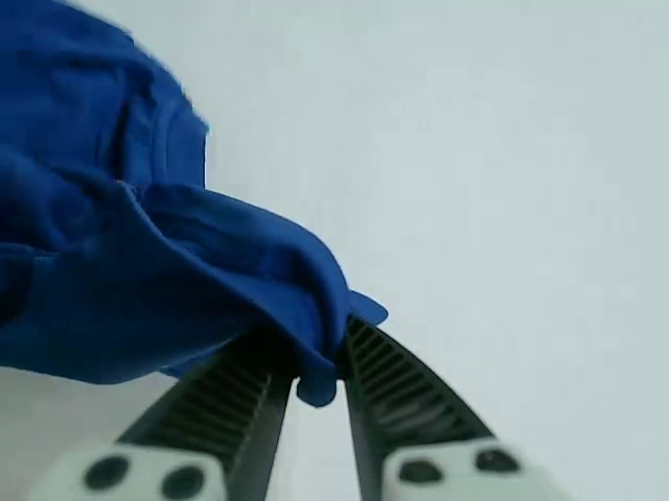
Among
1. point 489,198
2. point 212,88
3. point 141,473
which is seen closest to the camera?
point 141,473

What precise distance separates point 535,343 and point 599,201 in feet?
0.40

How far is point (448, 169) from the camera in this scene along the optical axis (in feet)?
0.99

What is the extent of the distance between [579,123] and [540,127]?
3.7 cm

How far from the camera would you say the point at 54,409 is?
0.21 metres

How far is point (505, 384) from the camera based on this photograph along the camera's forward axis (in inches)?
11.13

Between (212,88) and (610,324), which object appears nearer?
(212,88)

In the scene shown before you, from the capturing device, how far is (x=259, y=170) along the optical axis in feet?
0.85

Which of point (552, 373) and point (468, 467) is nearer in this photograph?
point (468, 467)

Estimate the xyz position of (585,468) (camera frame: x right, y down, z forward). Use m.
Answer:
(0.146, 0.133, 0.288)

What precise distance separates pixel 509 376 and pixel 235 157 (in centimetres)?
20.5

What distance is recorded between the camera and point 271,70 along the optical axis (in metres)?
0.27

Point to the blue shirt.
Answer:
(124,283)

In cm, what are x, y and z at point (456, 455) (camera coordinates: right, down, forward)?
(1.8, 3.3, 7.7)

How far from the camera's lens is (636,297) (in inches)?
13.03

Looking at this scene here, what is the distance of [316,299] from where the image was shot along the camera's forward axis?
12.6 cm

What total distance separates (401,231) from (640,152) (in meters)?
0.22

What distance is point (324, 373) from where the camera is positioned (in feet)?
0.41
